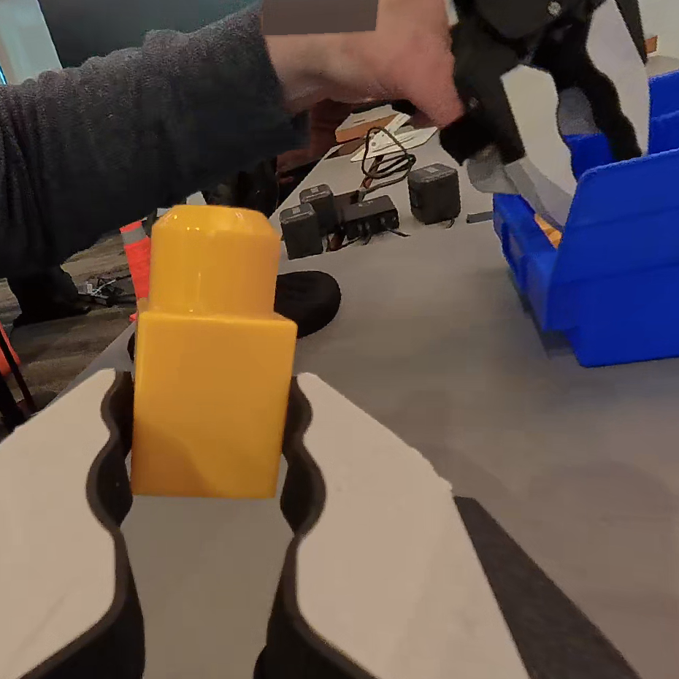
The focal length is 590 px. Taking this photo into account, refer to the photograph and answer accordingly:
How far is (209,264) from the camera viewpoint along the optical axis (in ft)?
0.372

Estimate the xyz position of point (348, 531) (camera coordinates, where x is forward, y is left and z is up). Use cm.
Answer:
(8.4, -0.1, -2.8)

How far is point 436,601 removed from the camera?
75mm

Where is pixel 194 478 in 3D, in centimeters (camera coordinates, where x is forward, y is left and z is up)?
(11.6, 3.0, -2.9)

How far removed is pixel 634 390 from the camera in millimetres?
321

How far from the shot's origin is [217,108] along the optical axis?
15.40 inches

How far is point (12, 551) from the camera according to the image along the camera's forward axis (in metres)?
0.069

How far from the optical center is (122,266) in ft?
14.121

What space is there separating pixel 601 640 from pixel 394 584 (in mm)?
24

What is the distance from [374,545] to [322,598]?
1.3cm

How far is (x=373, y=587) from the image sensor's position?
7.6cm

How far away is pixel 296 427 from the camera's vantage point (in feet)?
0.396

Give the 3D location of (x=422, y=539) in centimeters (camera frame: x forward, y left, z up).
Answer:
(8.6, -1.1, -2.9)

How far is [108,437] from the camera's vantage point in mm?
94
